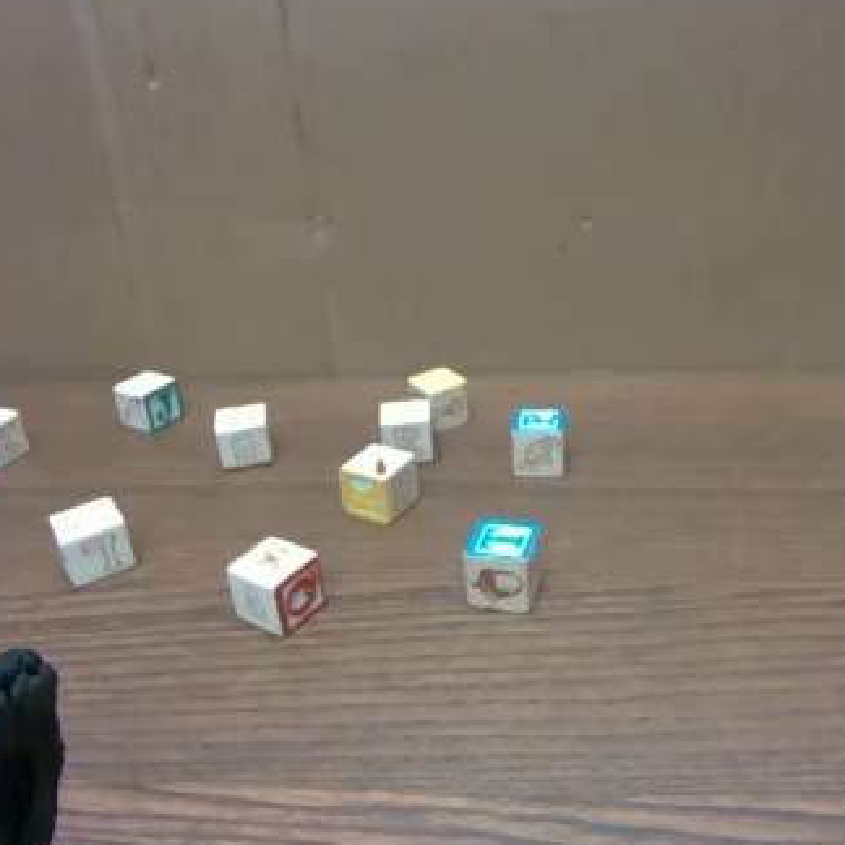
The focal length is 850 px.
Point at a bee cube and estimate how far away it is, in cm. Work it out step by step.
Pixel: (499, 567)
Edges: (502, 520), (502, 608)
Apparent span = 608 - 520 = 88 px
Actual span ≈ 4.1 cm
Depth = focal length × actual span / apparent span = 850 × 4.1 / 88 = 39.6 cm
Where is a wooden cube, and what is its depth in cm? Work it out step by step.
Pixel: (275, 577)
Edges: (238, 615), (317, 555)
Apparent span = √((317 - 238)² + (615 - 555)²) = 99 px
Actual span ≈ 4.7 cm
Depth = focal length × actual span / apparent span = 850 × 4.7 / 99 = 40.4 cm
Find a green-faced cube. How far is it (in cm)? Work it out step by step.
Pixel: (147, 395)
Edges: (121, 416), (177, 388)
Apparent span = √((177 - 121)² + (416 - 388)²) = 63 px
Actual span ≈ 4.2 cm
Depth = focal length × actual span / apparent span = 850 × 4.2 / 63 = 56.7 cm
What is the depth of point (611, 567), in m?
0.418
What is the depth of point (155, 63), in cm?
57.0
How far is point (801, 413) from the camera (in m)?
0.559
